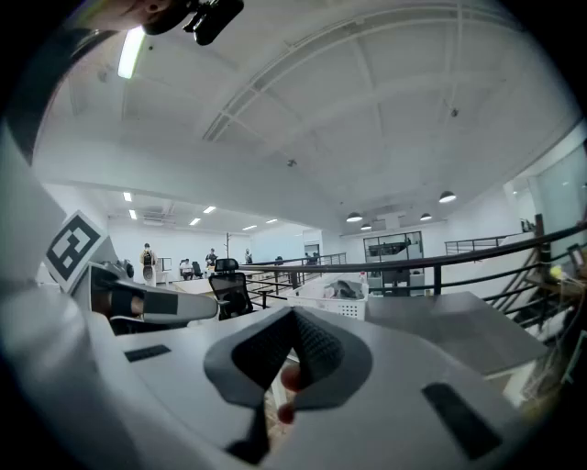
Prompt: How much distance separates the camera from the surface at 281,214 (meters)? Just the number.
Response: 3.626

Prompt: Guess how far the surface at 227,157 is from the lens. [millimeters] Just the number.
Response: 2495

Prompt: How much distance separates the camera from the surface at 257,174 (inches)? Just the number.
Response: 121.2

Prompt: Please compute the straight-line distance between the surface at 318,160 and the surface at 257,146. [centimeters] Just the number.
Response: 162.8

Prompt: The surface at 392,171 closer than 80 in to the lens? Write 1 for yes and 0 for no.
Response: 0

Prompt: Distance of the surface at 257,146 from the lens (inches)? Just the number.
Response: 109.1

